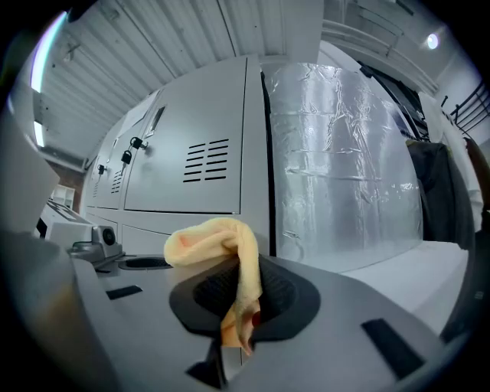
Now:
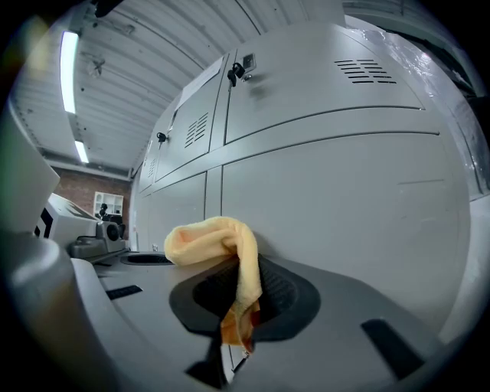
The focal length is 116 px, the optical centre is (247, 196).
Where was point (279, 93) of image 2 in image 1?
[147, 180]
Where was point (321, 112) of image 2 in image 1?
[155, 210]
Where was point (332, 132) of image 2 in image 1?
[155, 227]
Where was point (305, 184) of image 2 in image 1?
[144, 252]
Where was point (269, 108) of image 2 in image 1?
[140, 193]
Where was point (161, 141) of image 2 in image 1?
[100, 173]
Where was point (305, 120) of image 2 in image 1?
[148, 213]
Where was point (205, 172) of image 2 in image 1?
[117, 223]
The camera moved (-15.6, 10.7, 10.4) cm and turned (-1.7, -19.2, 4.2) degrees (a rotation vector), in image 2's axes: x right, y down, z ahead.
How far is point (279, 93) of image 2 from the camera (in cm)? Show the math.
Match in image 1: (147, 180)
Lens distortion: too large to triangulate
Depth ≈ 11.6 cm
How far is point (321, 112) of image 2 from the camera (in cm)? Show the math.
Match in image 1: (155, 210)
Lens distortion: too large to triangulate
Depth ≈ 8.8 cm
